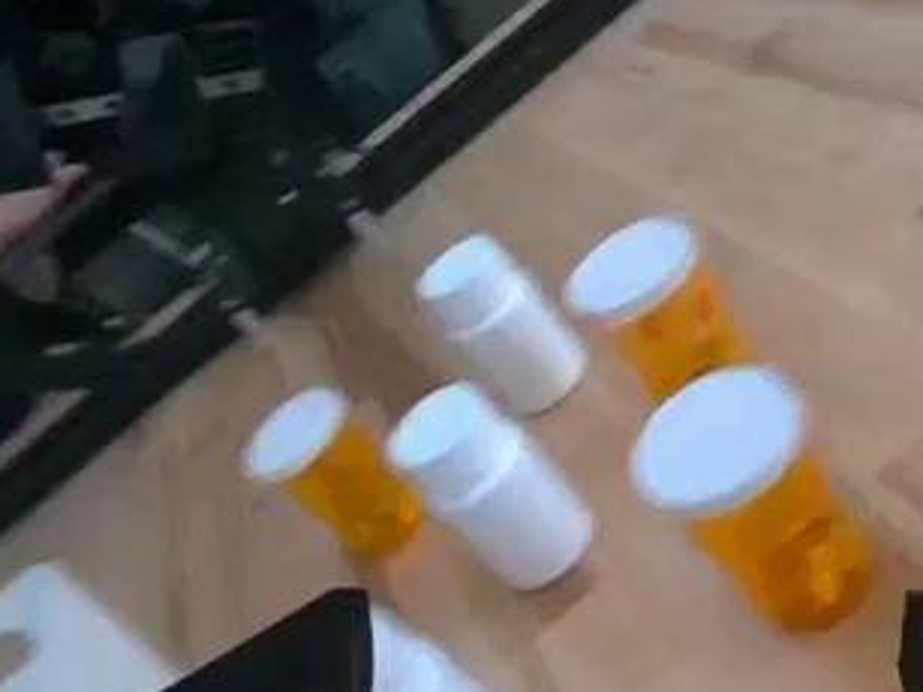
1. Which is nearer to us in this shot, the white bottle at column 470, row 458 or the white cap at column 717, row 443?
white cap
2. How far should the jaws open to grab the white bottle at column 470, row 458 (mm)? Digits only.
37
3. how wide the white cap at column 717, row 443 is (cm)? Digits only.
4.5
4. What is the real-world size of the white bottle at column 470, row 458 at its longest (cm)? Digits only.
7.8
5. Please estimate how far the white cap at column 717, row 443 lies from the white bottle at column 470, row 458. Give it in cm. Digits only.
9.5
